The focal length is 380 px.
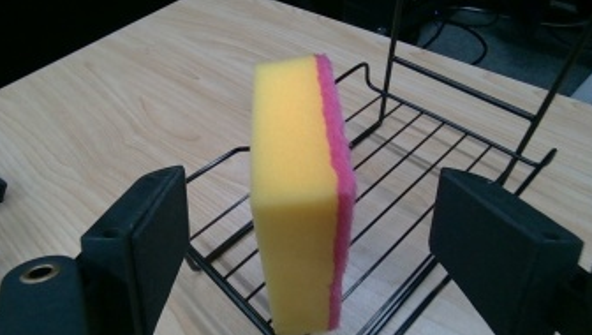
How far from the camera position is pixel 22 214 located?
0.290 metres

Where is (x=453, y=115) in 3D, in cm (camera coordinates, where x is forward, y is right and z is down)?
(33.9, 13.6, -4.5)

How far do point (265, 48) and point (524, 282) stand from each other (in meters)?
0.397

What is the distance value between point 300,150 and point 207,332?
15.7 cm

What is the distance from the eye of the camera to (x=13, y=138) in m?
0.352

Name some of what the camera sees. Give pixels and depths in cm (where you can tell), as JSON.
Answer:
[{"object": "black wire basket", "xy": [443, 157]}, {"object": "yellow sponge", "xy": [295, 207], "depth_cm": 10.4}]

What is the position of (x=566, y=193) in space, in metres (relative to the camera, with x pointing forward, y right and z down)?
(0.273, 0.188, 0.018)

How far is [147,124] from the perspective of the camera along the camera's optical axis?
354 mm

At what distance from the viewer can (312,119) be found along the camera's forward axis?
12.2 centimetres

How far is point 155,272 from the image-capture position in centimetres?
7.9

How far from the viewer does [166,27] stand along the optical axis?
48.2 cm

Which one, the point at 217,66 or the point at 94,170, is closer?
the point at 94,170

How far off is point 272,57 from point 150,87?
5.22 inches

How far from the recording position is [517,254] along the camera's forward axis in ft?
0.246

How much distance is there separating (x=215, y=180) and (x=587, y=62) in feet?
5.526

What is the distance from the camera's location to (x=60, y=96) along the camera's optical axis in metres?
0.395

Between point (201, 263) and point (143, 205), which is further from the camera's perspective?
point (201, 263)

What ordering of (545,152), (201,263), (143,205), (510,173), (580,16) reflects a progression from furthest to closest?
1. (580,16)
2. (545,152)
3. (510,173)
4. (201,263)
5. (143,205)
